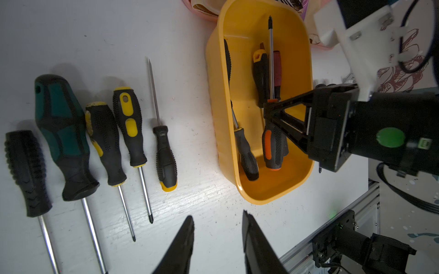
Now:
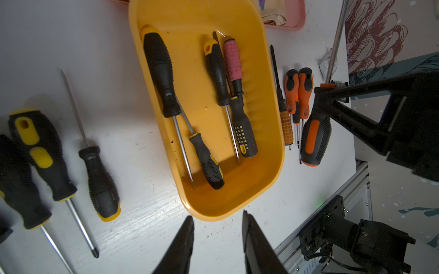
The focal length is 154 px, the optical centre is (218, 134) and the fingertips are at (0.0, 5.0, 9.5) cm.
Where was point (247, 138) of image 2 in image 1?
[281, 140]
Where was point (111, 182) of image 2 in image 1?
[173, 158]
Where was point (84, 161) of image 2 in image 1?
[156, 137]
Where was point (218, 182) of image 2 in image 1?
[255, 174]
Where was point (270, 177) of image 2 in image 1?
[301, 176]
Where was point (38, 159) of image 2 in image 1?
[128, 128]
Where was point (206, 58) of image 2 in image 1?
[253, 64]
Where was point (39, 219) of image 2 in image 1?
[120, 178]
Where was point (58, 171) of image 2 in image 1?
[139, 141]
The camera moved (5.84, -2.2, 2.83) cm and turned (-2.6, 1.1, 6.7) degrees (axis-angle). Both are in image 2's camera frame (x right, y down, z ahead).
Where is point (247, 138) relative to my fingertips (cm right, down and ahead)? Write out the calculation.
Same point in image 1: (281, 140)
Lens distortion: small
Corrected for the turn = (281, 140) rotated by (2.6, -1.1, -6.7) degrees = (277, 126)
Shift in x = 277 - 247 = 30 px
Pixels from centre = 277 - 218 = 59 px
Depth = (focal length · move right - pixels from centre · move ahead) / shift = (154 · 5.84 - 59 · 2.83) / 30 = (899.36 - 166.97) / 30 = 732.39 / 30 = 24.4 cm
Right of the camera = (x - centre x) · depth / focal length = (247 - 218) · 24.4 / 154 = 4.6 cm
Down from the camera = (y - centre y) · depth / focal length = (138 - 134) · 24.4 / 154 = 0.6 cm
From the fingertips = (right, down, depth) - fingertips = (4.6, 0.6, 24.4) - (0.0, 5.0, 9.5) = (4.6, -4.4, 14.9) cm
Between the fingers? no
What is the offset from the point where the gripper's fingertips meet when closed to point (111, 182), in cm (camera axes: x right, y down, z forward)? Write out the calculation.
Same point in image 1: (173, 158)
Lens distortion: small
Corrected for the turn = (173, 158) rotated by (2.6, -1.1, -6.7) degrees = (173, 156)
Shift in x = 173 - 111 = 62 px
Pixels from centre = 173 - 218 = -45 px
Depth = (focal length · move right - pixels from centre · move ahead) / shift = (154 · 5.84 - (-45) · 2.83) / 62 = (899.36 - (-127.35)) / 62 = 1026.71 / 62 = 16.6 cm
Right of the camera ≈ -11.6 cm
Down from the camera ≈ 4.9 cm
From the fingertips = (right, down, depth) - fingertips = (-11.6, 4.9, 16.6) - (0.0, 5.0, 9.5) = (-11.6, -0.1, 7.1) cm
Between the fingers? no
